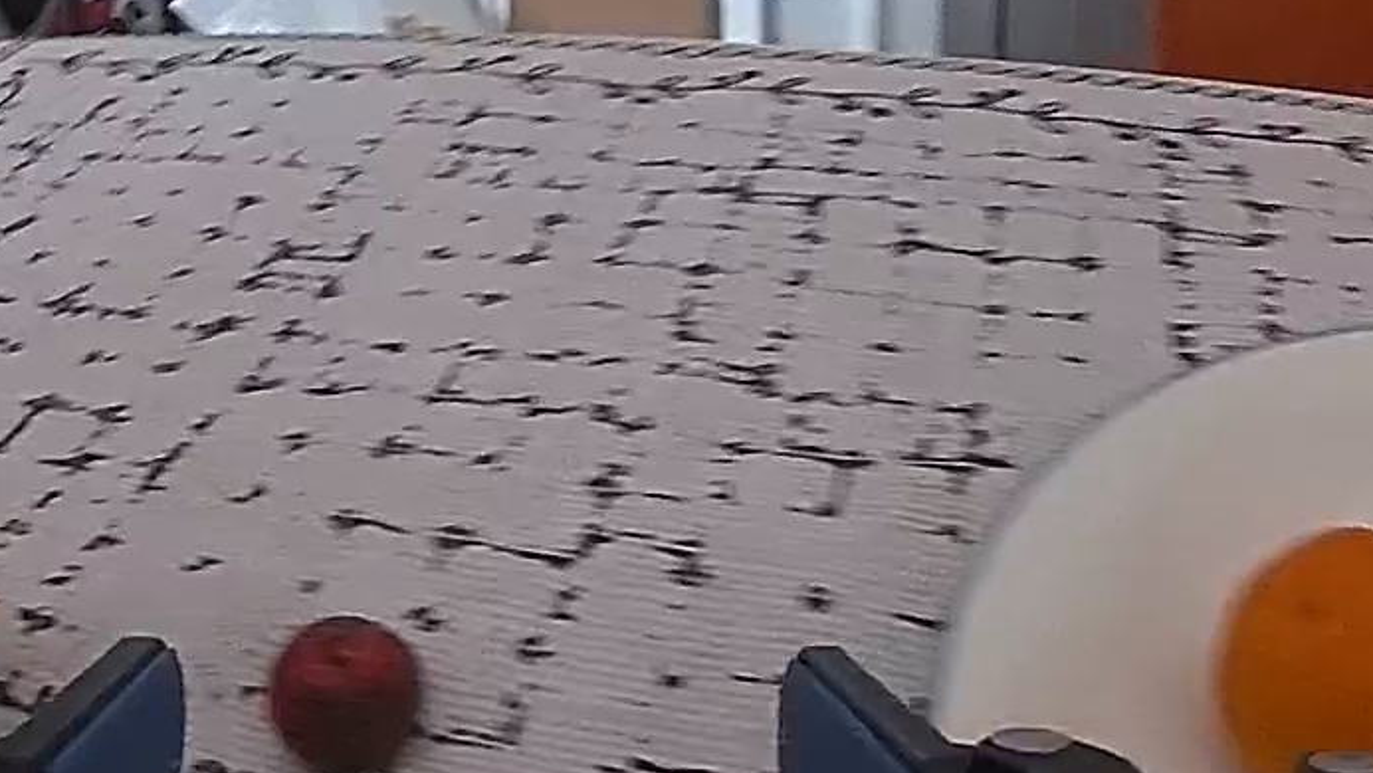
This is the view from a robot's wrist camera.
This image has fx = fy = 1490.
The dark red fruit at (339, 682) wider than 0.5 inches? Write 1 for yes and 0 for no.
1
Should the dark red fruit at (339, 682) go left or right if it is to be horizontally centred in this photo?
Right
